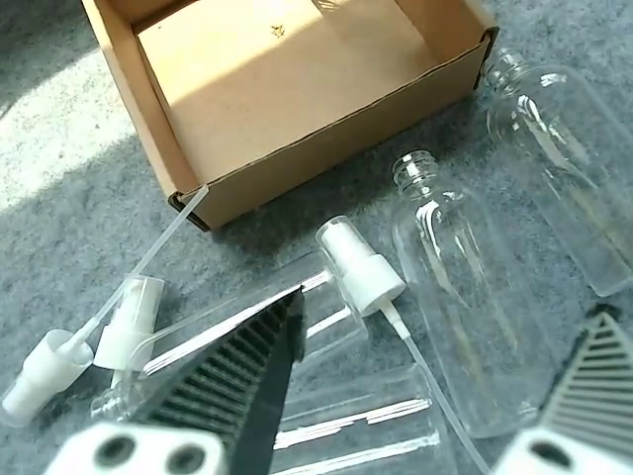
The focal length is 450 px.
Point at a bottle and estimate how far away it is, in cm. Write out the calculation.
Location: (568, 153)
Edge pixels: (529, 192), (623, 127)
Apparent span = sqrt((623 - 529)^2 + (192 - 127)^2) = 114 px
Actual span ≈ 5.4 cm
Distance from the camera = focal length * actual span / apparent span = 450 * 5.4 / 114 = 21.3 cm
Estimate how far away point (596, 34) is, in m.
0.220
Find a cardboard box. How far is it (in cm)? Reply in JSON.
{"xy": [249, 96], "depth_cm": 24.0}
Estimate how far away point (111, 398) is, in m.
0.192
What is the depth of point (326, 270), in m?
0.204
